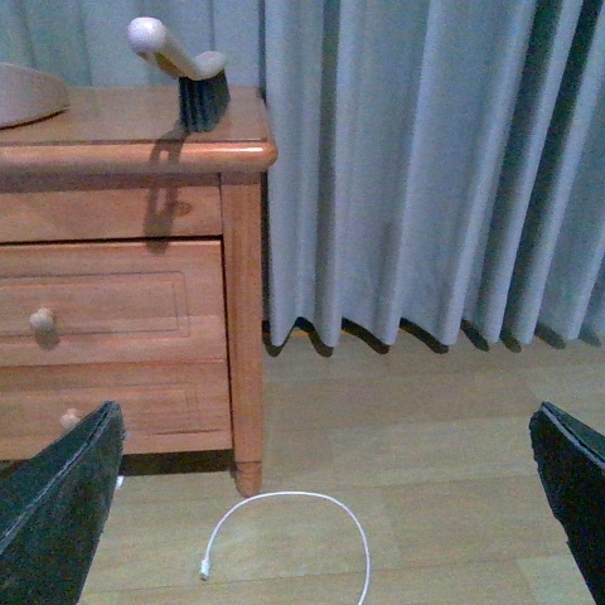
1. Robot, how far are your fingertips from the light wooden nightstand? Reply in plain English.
The Euclidean distance from the gripper fingertips to the light wooden nightstand is 44.5 centimetres.
